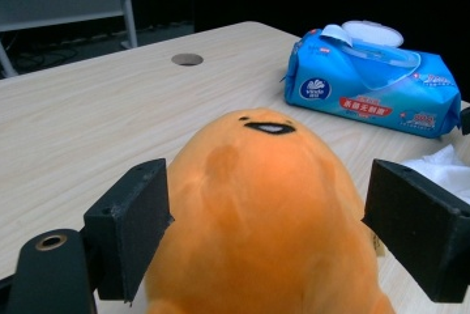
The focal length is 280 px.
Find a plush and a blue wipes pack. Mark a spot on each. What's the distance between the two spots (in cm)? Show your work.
Plush: pixel (266, 251), depth ≈ 9.5 cm
Blue wipes pack: pixel (357, 79), depth ≈ 32.5 cm
Gap across the image ≈ 17.3 cm
Depth gap = 32.5 − 9.5 = 23.0 cm
Distance = √(gap across the image² + depth gap²) = √(17.3² + 23.0²) = 28.8 cm
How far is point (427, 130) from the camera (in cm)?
33.4
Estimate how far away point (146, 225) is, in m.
0.078
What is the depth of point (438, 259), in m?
0.069
